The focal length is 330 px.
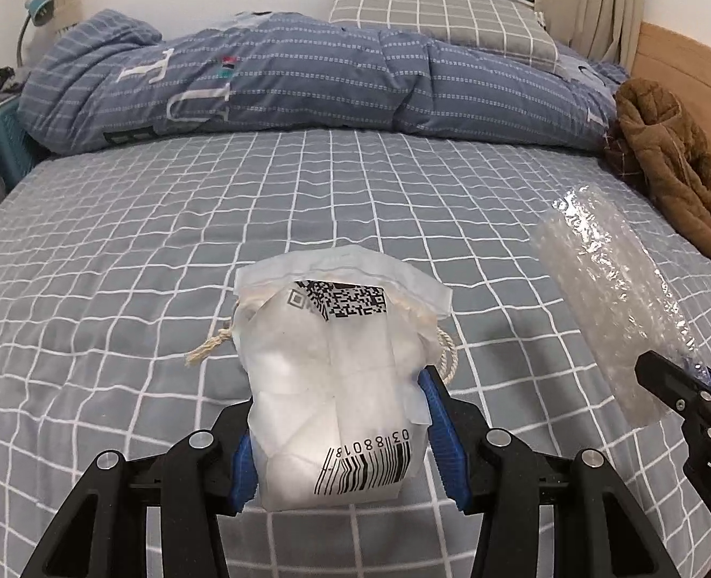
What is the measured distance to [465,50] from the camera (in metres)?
0.55

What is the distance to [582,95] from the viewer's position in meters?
0.60

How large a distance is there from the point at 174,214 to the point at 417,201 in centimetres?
32.3

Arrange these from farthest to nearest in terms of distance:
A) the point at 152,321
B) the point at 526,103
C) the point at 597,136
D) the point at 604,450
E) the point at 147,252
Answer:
the point at 597,136
the point at 526,103
the point at 147,252
the point at 152,321
the point at 604,450

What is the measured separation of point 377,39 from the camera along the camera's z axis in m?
0.52

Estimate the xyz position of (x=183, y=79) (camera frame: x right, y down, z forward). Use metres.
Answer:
(-0.345, -0.428, 0.507)

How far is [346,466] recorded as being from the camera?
0.249 feet

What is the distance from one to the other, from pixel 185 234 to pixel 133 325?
141mm

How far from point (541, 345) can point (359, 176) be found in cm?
34.2

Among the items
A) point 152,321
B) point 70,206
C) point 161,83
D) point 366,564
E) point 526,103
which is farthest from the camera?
point 526,103

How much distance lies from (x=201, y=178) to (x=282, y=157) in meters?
0.14

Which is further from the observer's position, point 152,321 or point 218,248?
point 218,248

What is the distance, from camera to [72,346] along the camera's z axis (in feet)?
0.70

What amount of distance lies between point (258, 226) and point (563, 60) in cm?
98.5

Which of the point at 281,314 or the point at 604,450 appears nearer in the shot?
the point at 281,314

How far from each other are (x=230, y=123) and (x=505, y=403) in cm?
67.1

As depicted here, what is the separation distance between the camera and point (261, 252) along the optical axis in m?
0.32

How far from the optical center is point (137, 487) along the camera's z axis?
0.06m

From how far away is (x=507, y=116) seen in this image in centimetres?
59.3

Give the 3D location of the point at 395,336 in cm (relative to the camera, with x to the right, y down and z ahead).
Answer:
(1.3, 1.5, 10.2)

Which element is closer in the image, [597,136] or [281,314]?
[281,314]

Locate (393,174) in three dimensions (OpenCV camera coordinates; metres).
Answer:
(0.059, -0.177, 0.490)

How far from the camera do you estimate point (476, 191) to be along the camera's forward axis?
18.49 inches
